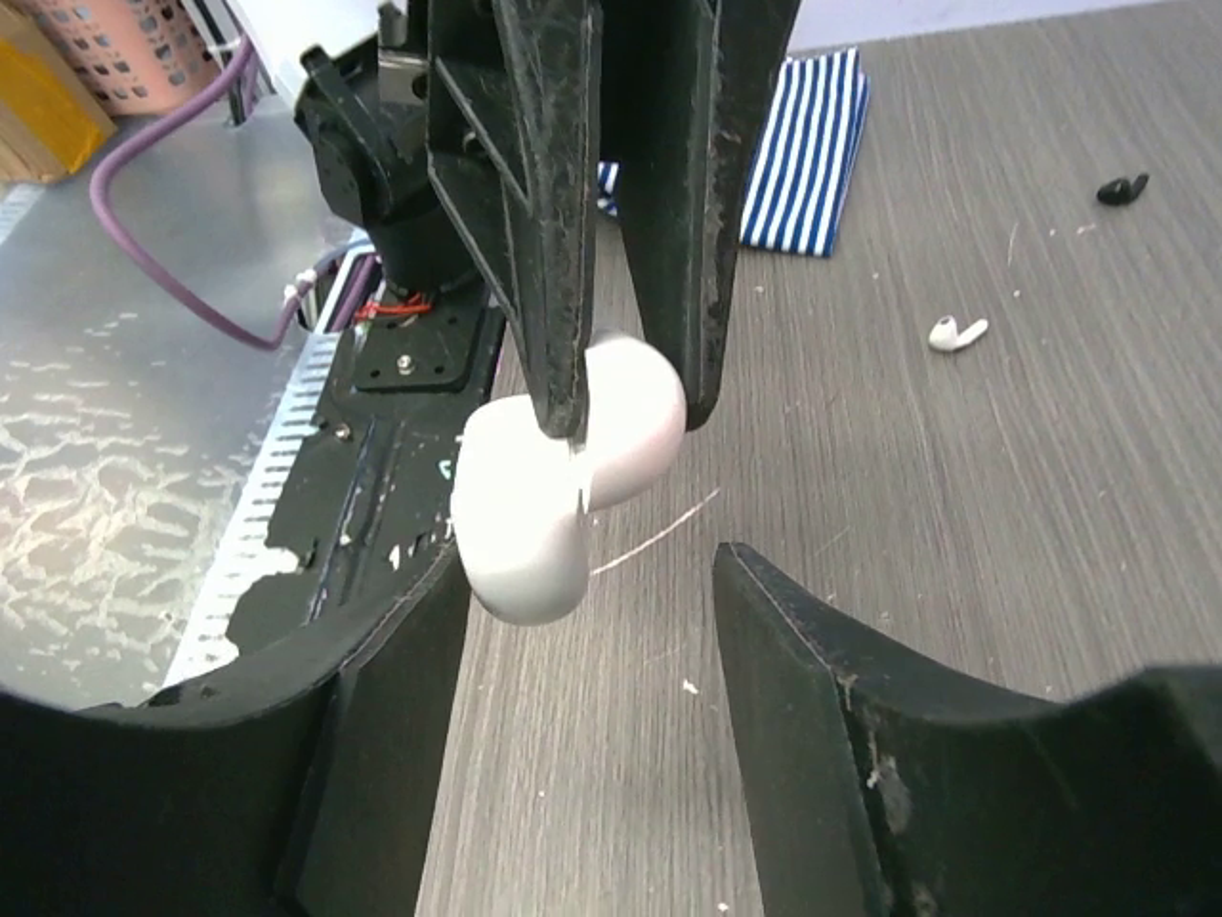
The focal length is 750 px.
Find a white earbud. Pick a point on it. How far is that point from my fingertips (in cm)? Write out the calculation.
Where the fingertips would meet: at (589, 557), depth ≈ 14.9 cm
White earbud: at (527, 488), depth ≈ 11.5 cm
Forward = object depth - fingertip depth = 11.5 - 14.9 = -3.4 cm
Right of the fingertips ≈ -0.9 cm
Down from the fingertips ≈ -1.5 cm
Distance = sqrt(forward^2 + right^2 + down^2) = sqrt((-3.4)^2 + (-0.9)^2 + (-1.5)^2) = 3.8 cm
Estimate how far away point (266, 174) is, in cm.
61.9
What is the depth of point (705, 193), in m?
0.124
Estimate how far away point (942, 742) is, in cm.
5.1
